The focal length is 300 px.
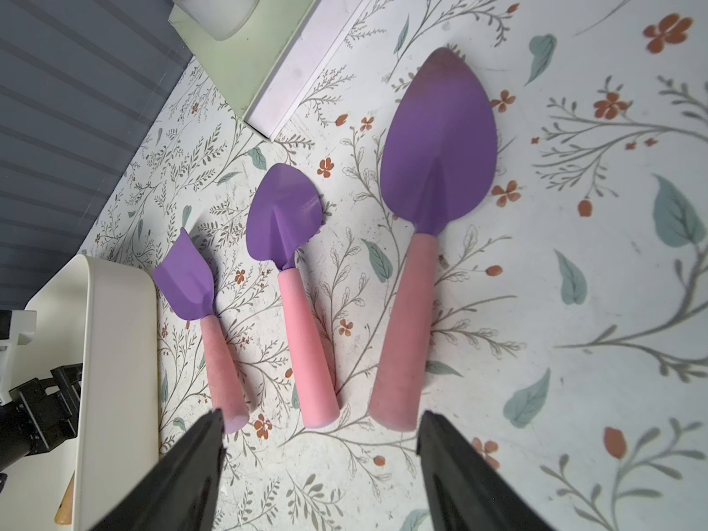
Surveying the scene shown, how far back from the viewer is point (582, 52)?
172 mm

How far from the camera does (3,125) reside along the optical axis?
1.244 ft

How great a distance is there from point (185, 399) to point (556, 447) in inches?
12.21

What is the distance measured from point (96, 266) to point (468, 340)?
1.200 ft

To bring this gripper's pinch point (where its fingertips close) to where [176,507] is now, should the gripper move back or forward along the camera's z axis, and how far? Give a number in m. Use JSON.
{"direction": "back", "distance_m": 0.037}

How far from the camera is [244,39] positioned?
0.895 ft

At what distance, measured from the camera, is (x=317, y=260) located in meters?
0.24

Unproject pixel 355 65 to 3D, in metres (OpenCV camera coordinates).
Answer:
(0.001, -0.159, 0.251)

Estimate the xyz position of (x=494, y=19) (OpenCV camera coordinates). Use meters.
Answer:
(0.089, -0.148, 0.200)

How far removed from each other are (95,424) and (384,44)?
15.67 inches

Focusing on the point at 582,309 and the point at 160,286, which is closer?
the point at 582,309

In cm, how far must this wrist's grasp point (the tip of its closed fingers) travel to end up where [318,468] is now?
14.5

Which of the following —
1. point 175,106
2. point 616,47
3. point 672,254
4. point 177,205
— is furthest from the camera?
point 175,106

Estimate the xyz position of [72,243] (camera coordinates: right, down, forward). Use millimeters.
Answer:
(-590, -43, 564)

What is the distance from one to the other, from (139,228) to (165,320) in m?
0.16

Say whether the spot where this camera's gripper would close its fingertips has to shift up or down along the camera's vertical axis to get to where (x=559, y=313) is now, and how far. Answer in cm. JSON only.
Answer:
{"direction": "up", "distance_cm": 2.7}

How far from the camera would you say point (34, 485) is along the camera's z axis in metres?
0.35

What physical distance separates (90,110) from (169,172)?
19.6cm

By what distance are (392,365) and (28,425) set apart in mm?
363

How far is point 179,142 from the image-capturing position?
38.5 cm

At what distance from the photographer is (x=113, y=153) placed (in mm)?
486

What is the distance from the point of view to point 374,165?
228 millimetres

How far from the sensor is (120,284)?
30.9 cm

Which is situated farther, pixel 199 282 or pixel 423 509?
pixel 199 282

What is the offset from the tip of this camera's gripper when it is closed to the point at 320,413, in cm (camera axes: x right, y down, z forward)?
(-1.4, 4.1, 9.9)

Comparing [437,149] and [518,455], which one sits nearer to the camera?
[518,455]

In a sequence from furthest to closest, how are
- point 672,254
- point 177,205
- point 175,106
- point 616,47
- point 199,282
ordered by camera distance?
1. point 175,106
2. point 177,205
3. point 199,282
4. point 616,47
5. point 672,254
